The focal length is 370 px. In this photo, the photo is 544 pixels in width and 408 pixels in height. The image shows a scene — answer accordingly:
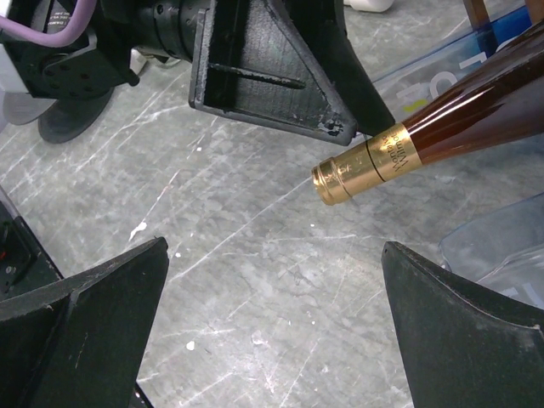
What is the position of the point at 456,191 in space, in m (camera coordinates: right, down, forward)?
(0.167, -0.011, 0.327)

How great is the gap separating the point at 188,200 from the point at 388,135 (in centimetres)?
31.5

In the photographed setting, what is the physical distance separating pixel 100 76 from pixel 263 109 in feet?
0.50

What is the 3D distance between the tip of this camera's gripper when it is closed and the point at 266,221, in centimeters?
25.8

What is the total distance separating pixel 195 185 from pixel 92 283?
0.38 m

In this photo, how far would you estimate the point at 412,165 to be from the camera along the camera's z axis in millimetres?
208

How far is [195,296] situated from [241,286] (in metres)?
0.06

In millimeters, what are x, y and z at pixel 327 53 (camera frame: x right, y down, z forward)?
(38, -103, 251)

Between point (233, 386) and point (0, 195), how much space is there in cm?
58.7

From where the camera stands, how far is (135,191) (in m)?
0.52

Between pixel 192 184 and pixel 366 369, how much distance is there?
0.30 meters

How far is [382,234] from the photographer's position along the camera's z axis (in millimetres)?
344

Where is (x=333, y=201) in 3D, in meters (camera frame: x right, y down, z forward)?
(0.038, -0.002, 0.228)

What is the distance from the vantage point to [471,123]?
7.61 inches

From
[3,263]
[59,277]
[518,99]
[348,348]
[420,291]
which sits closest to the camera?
[420,291]

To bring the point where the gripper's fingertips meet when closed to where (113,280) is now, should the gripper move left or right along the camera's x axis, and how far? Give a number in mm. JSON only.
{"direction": "left", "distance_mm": 45}

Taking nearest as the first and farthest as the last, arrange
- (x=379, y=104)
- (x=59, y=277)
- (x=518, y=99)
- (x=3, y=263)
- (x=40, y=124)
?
(x=518, y=99) < (x=379, y=104) < (x=59, y=277) < (x=3, y=263) < (x=40, y=124)

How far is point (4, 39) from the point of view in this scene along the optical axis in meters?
0.25

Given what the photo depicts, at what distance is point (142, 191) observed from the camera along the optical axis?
1.694 feet

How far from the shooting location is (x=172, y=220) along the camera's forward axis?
47.1 centimetres

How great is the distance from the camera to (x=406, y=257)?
11.7cm

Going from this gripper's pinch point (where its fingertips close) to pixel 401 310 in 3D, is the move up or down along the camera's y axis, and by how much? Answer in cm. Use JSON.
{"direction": "down", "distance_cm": 1.8}

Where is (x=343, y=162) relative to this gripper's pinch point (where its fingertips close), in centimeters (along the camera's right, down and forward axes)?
(4.3, -4.3, 7.1)

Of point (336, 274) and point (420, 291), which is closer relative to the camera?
point (420, 291)

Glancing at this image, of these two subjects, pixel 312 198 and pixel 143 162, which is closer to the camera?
pixel 312 198

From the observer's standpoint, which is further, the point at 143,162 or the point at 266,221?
the point at 143,162

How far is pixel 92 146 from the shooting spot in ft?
2.00
